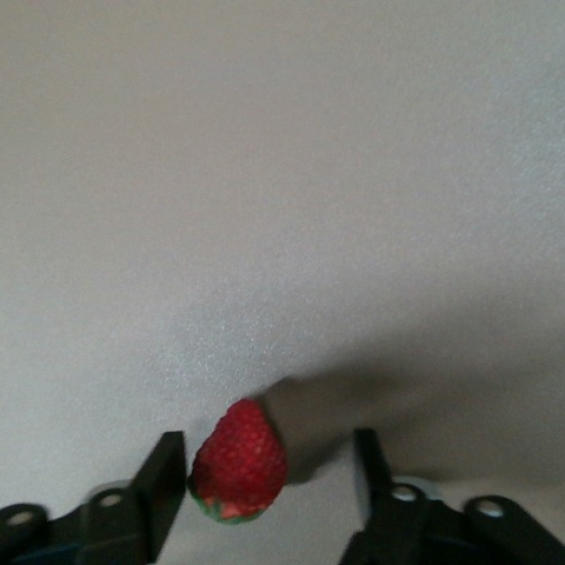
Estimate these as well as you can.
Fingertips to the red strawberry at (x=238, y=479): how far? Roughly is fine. 0.03 meters
